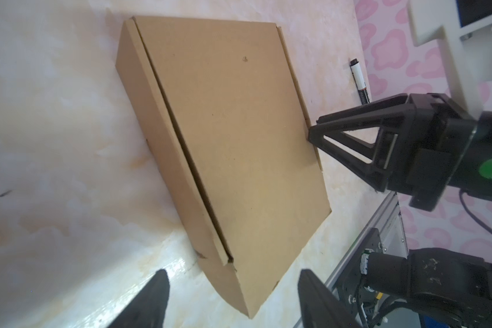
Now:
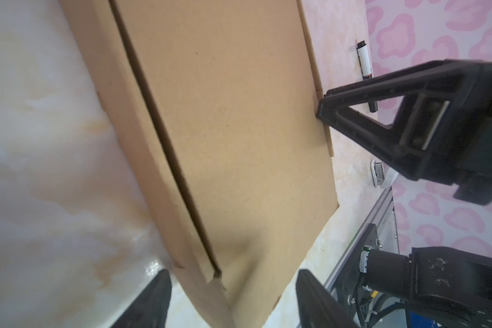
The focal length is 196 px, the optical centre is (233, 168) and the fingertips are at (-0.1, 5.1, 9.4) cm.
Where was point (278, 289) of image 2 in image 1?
[277, 275]
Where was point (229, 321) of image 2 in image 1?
[239, 294]
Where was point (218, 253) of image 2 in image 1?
[231, 245]
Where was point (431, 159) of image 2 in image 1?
[392, 176]
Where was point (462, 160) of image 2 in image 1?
[409, 177]
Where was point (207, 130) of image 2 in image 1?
[221, 164]
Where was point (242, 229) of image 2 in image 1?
[247, 230]
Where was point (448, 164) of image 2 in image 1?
[403, 180]
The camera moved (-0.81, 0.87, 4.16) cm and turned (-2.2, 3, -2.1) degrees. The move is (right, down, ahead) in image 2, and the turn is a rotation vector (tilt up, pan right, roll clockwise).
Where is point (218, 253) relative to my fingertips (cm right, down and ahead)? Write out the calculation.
In image 1: (231, 245)
Lens distortion: small, but non-square pixels can throw off triangulation
Estimated depth ≈ 9.3 cm
Right of the camera ≈ -0.7 cm
Down from the camera ≈ 3.8 cm
From the fingertips = (right, down, depth) - fingertips = (-0.7, 3.8, 9.3) - (-0.1, 5.1, 9.4) = (-0.6, -1.3, -0.1) cm
Between the fingers? maybe
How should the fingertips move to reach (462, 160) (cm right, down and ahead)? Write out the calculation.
In image 1: (409, 177)
Lens distortion: small
Corrected for the turn = (409, 177) rotated by (2.2, -3, 2.1) degrees = (391, 175)
Disparity in x = 391 - 462 = -71 px
Pixels from centre = 391 - 233 = 158 px
Depth = (focal length · move right - pixels from centre · move ahead) / disparity = (196 · (-0.81) - 158 · 4.16) / (-71) = (-158.76 - 657.28) / (-71) = -816.04 / (-71) = 11.5 cm
Right of the camera = (x - centre x) · depth / focal length = (462 - 233) · 11.5 / 196 = 13.4 cm
Down from the camera = (y - centre y) · depth / focal length = (160 - 168) · 11.5 / 196 = -0.5 cm
From the fingertips = (right, down, depth) - fingertips = (13.4, -0.5, 11.5) - (-0.1, 5.1, 9.4) = (13.5, -5.6, 2.1) cm
Between the fingers? no
